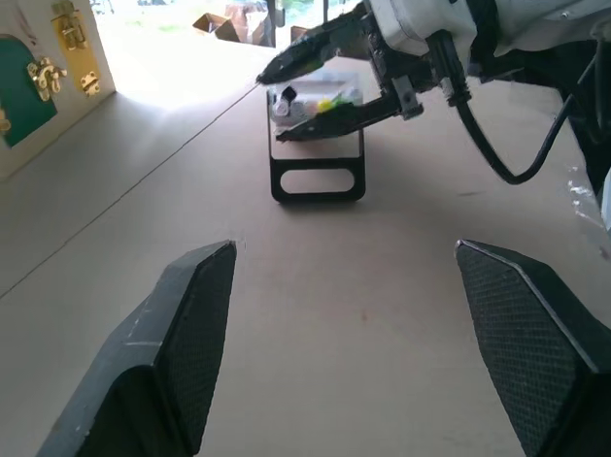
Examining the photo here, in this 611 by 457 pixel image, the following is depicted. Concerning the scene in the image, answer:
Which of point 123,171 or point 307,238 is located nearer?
point 307,238

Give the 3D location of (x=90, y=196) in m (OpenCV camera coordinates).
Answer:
(-0.172, -0.026, 0.306)

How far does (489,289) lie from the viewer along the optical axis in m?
0.09

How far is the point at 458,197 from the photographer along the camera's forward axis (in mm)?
324

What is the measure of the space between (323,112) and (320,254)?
10.3cm

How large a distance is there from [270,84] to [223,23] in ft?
3.57

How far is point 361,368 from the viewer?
20.2 centimetres

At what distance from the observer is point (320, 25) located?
266mm

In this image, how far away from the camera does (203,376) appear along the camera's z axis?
7.2 centimetres

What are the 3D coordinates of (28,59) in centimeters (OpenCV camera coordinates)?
(-23.6, -14.4, 32.4)

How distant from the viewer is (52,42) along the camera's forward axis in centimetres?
34.6

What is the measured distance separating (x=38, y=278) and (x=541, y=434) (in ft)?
0.89

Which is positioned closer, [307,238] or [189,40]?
[307,238]

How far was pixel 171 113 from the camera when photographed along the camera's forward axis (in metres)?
0.42

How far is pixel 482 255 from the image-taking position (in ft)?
0.29

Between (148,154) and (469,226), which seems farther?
(148,154)

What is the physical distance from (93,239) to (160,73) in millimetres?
321

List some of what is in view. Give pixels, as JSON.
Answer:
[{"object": "pen holder", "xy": [319, 145]}]
